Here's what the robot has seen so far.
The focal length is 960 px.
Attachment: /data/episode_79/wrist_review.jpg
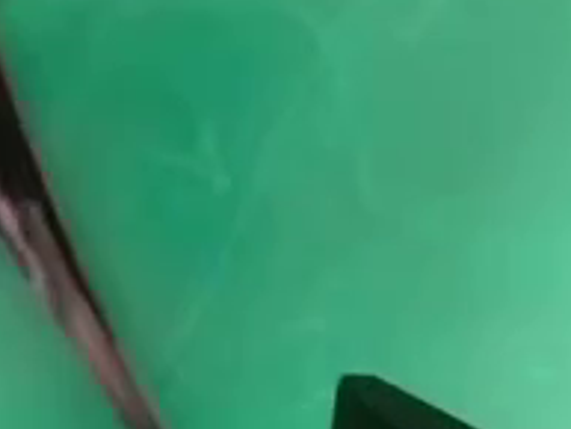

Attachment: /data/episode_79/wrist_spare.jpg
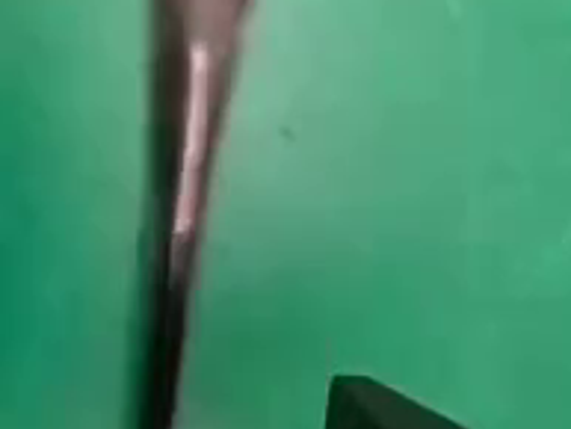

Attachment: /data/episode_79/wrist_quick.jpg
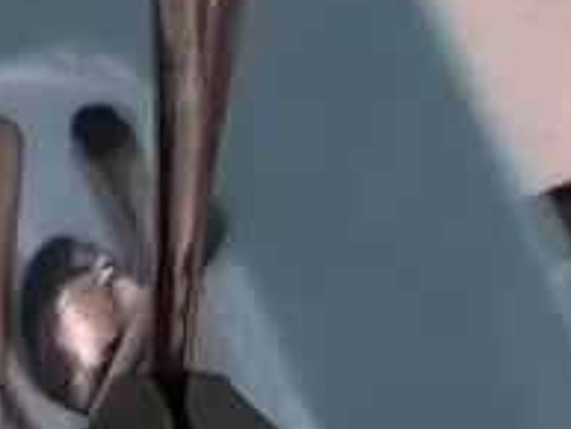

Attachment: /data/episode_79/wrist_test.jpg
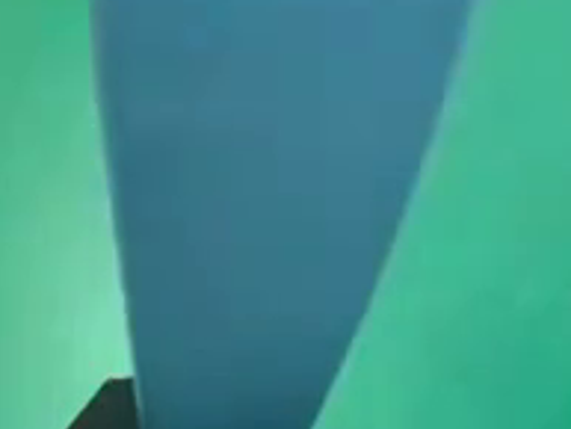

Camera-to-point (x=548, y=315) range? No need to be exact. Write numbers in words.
sixteen inches
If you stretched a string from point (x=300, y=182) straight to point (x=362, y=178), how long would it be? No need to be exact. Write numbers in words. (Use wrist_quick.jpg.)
one inch
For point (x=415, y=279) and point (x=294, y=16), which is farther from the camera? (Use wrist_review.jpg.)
point (x=415, y=279)
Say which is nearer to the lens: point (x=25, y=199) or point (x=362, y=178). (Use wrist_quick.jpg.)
point (x=362, y=178)
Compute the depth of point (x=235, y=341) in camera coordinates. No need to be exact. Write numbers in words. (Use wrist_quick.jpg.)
twelve inches
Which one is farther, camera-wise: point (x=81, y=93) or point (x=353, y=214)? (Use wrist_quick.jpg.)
point (x=81, y=93)
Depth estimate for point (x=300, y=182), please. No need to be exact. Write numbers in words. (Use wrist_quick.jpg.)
eleven inches
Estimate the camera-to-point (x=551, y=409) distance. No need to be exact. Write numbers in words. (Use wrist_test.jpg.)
fifteen inches
